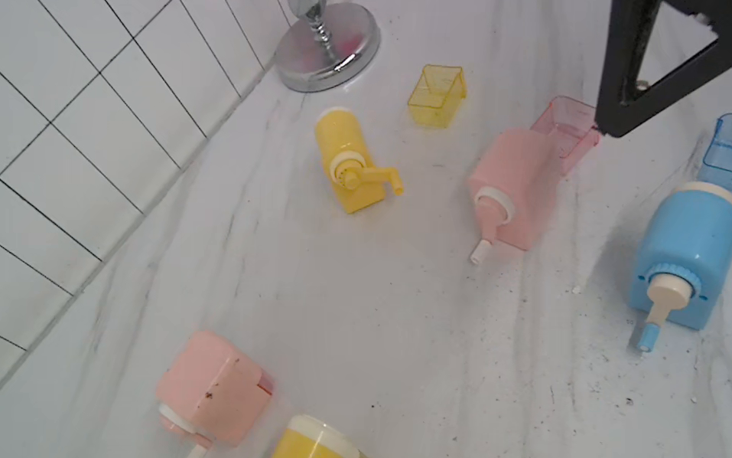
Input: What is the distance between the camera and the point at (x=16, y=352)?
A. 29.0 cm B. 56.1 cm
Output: B
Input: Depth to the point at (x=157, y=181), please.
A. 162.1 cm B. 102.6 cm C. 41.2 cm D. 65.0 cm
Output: D
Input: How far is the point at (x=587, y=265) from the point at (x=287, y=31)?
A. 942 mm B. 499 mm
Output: B
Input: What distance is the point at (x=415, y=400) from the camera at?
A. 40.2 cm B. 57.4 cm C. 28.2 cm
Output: A
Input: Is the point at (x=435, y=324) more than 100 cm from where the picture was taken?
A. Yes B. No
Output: B
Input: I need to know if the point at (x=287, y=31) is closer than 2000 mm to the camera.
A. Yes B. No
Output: A
